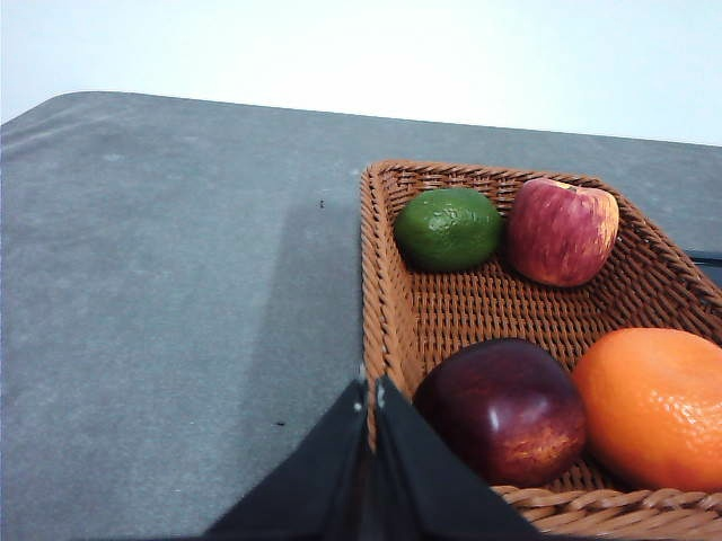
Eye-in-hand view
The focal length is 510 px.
which nearer the spot at x=49, y=187 or the spot at x=197, y=87	the spot at x=49, y=187
the spot at x=14, y=82-the spot at x=692, y=254 closer to camera	the spot at x=692, y=254
straight-line distance the spot at x=692, y=254 to the spot at x=197, y=87	23.7 inches
camera-to-spot at x=107, y=273 distance	13.6 inches
range to the spot at x=360, y=44	25.8 inches
the spot at x=105, y=121 z distance from camera	23.1 inches
